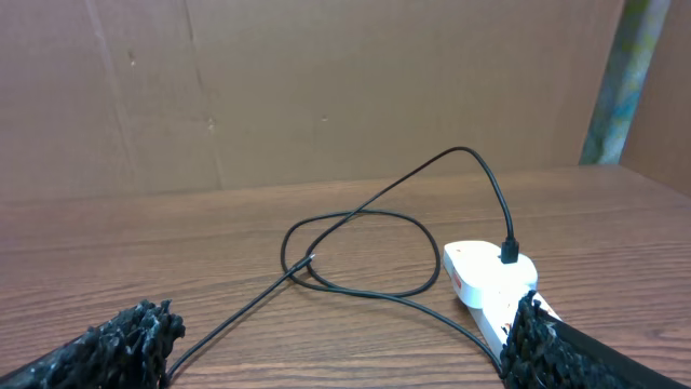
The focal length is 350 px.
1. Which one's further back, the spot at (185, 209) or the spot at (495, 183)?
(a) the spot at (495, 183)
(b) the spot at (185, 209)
(b)
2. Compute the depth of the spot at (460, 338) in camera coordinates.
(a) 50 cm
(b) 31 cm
(b)
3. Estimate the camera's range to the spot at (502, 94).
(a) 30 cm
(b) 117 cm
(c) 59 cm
(c)
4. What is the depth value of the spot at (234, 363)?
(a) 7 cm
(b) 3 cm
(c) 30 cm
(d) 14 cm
(c)
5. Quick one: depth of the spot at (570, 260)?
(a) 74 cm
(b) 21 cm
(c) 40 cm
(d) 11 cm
(c)
